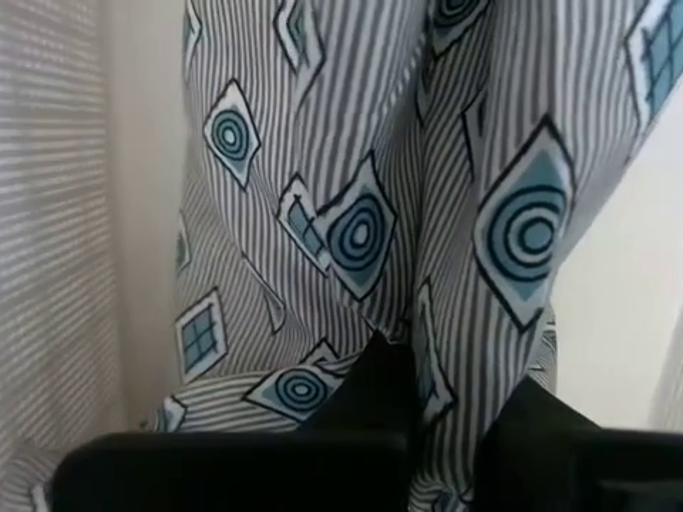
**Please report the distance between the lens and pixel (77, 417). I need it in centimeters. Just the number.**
26.1

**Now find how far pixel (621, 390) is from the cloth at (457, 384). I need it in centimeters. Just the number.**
25.6

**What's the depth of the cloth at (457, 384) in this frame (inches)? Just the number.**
2.8

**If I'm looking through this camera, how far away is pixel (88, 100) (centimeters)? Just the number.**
22.8

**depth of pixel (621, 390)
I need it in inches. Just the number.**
10.5

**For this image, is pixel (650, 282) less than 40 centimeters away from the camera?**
yes

